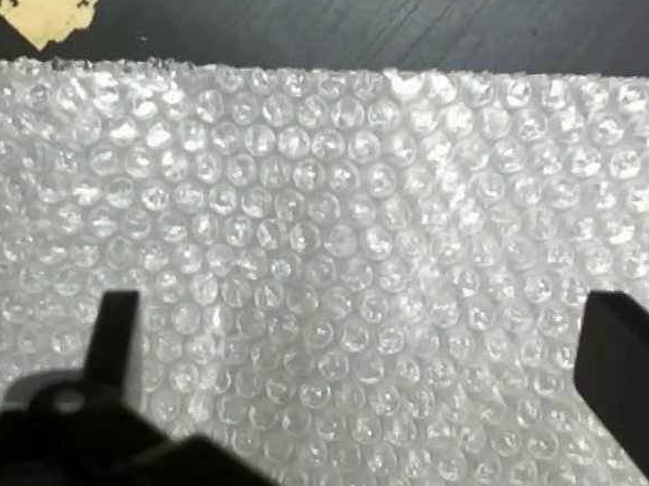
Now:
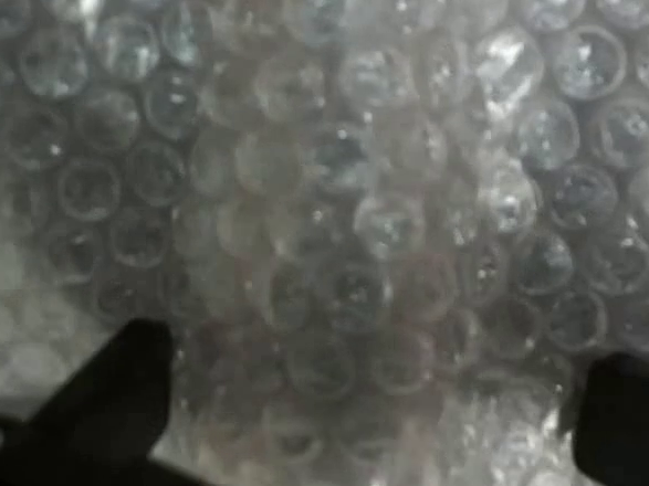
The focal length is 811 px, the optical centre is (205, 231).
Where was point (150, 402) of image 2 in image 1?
on the gripper
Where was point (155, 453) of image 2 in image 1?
on the gripper
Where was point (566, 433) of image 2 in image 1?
on the gripper
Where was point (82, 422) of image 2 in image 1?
on the gripper
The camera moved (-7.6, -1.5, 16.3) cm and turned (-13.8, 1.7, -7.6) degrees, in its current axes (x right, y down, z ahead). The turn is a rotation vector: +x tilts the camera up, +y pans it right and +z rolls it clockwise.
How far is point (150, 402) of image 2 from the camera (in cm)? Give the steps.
Same point in image 1: it moves with the camera, so can't triangulate
Estimated depth ≈ 11.8 cm
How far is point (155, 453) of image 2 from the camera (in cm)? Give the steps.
Same point in image 1: it moves with the camera, so can't triangulate
Estimated depth ≈ 10.2 cm
